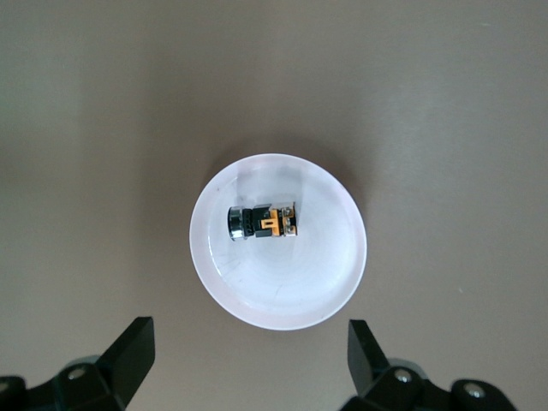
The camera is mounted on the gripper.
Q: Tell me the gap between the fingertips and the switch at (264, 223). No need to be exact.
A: 16 centimeters
